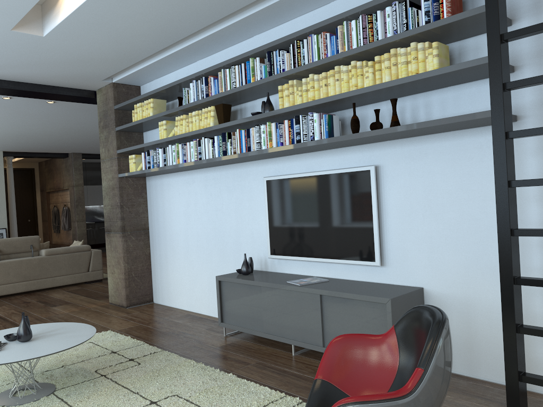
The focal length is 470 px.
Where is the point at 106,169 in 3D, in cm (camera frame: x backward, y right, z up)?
(-645, -227, 47)

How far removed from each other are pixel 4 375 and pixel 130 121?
3.57m

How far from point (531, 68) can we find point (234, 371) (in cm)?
299

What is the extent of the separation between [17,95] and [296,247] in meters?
4.40

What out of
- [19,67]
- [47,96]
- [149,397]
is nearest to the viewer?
[149,397]

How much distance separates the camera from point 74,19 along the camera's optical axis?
409cm

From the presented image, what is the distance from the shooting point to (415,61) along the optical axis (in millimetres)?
3161

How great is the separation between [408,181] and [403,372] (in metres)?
1.79

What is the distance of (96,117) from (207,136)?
426cm

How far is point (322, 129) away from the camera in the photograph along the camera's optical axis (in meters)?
3.72

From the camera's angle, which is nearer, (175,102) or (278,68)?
(278,68)

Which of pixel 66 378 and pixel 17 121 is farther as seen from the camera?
pixel 17 121

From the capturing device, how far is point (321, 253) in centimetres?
418

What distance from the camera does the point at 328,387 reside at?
222 cm

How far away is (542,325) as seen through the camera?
2.97 m

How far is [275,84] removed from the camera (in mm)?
4199

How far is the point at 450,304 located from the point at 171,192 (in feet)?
12.5

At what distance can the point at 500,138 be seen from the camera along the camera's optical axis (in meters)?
2.58

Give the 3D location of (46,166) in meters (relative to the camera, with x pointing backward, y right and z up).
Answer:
(-14.99, -7.16, 1.19)

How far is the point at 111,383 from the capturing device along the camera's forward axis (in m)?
3.54

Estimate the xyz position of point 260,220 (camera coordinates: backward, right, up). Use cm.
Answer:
(-483, -11, -18)

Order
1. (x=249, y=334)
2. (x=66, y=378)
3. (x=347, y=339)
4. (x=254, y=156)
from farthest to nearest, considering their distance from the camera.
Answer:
(x=249, y=334)
(x=254, y=156)
(x=66, y=378)
(x=347, y=339)
